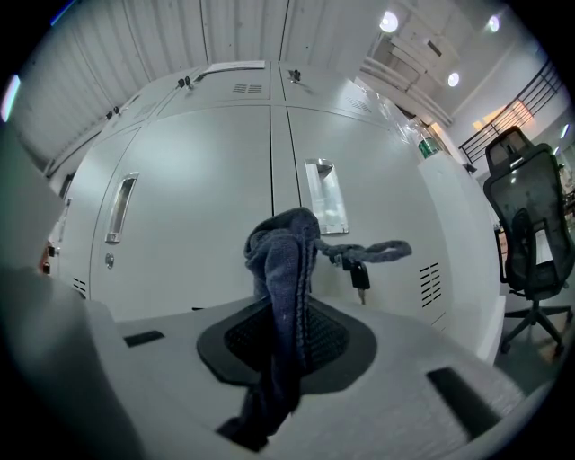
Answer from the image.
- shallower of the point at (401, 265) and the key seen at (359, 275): the key seen at (359, 275)
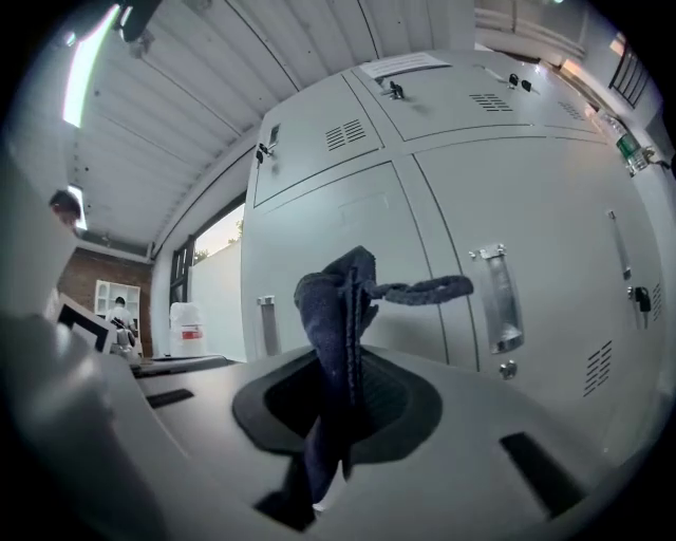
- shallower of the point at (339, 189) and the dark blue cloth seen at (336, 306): the dark blue cloth seen at (336, 306)
